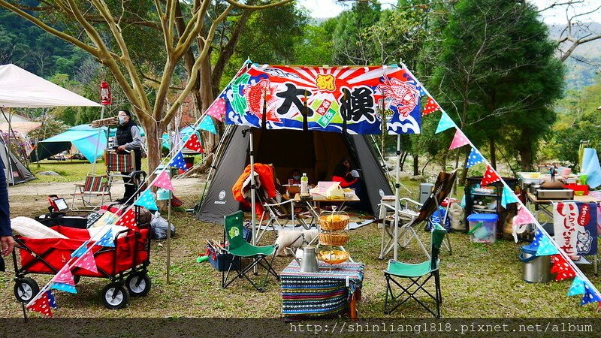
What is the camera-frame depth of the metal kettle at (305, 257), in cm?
417.6
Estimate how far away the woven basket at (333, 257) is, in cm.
437.5
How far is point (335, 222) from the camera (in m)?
4.324
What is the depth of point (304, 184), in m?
6.531
